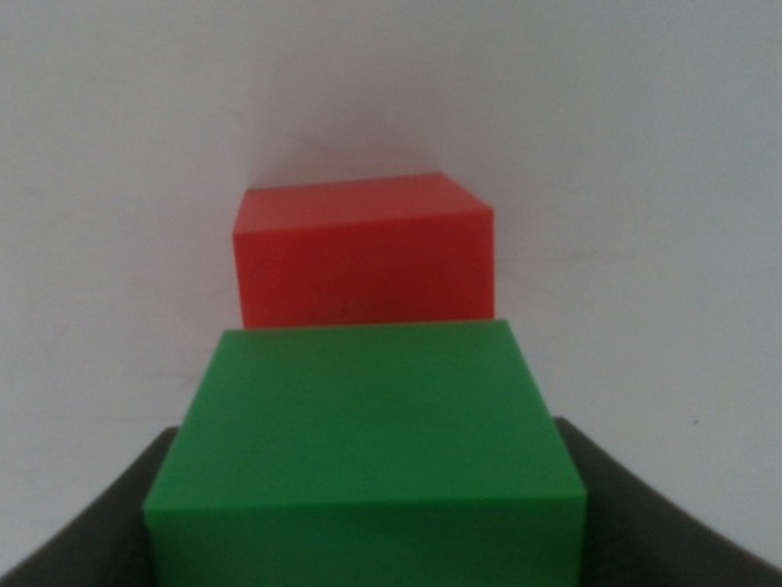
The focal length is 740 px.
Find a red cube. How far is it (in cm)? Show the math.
Location: (367, 251)
Edge pixels: (236, 255), (493, 245)
Size in pixels = sqrt((493 - 236)^2 + (255 - 245)^2) = 257 px
True size ≈ 5.1 cm
Depth = focal length * true size / size in pixels = 740 * 5.1 / 257 = 14.7 cm
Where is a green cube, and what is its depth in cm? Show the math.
Location: (370, 470)
Edge pixels: (168, 454), (567, 454)
Size in pixels = 567 - 168 = 399 px
True size ≈ 5.4 cm
Depth = focal length * true size / size in pixels = 740 * 5.4 / 399 = 10.0 cm
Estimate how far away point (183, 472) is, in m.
0.10
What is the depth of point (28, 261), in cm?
18.4
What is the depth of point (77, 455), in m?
0.20
